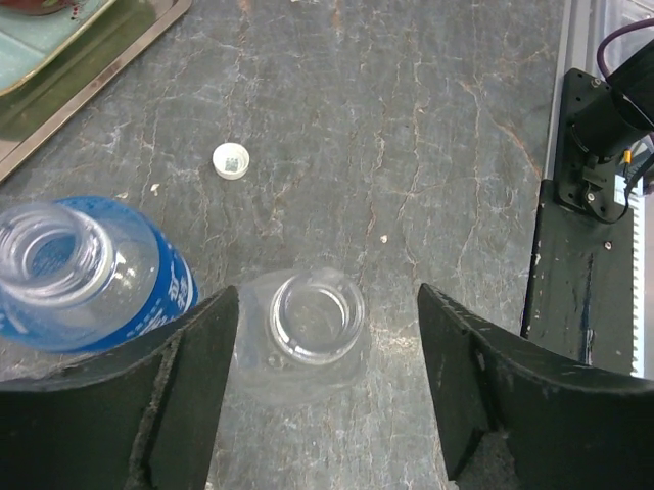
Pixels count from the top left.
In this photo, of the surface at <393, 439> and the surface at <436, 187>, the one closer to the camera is the surface at <393, 439>.
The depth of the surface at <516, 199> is 16.5 inches.
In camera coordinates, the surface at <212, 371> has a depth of 4.7 inches.
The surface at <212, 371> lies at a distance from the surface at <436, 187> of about 12.9 inches.
